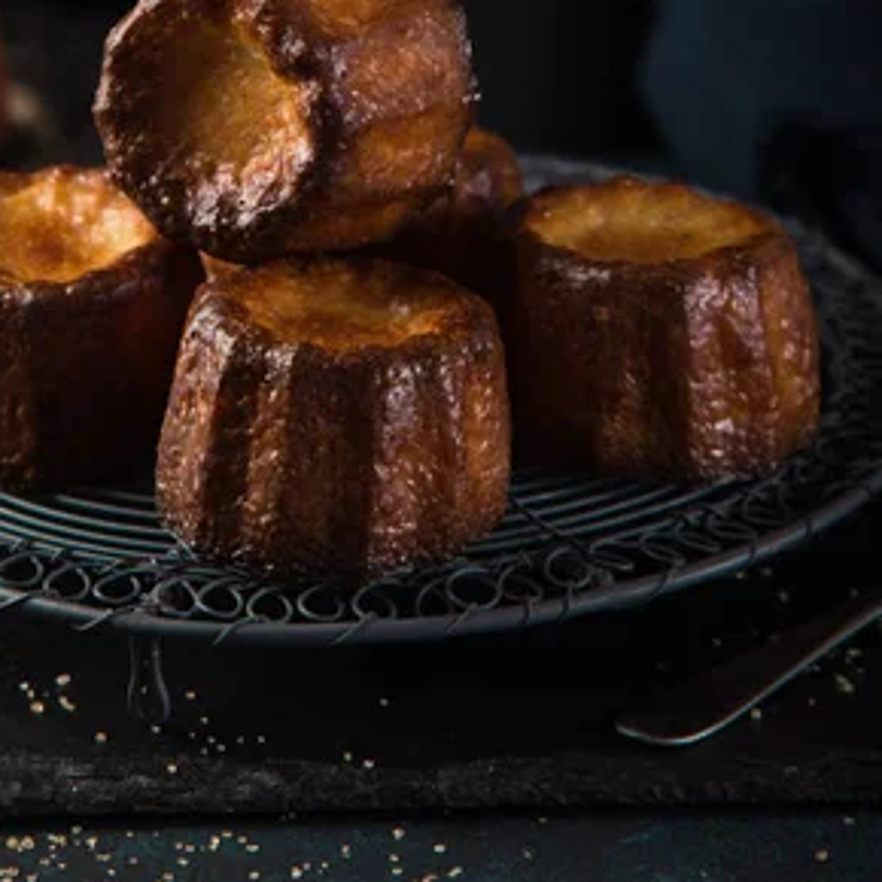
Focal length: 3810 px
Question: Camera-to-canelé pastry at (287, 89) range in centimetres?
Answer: 57.0 cm

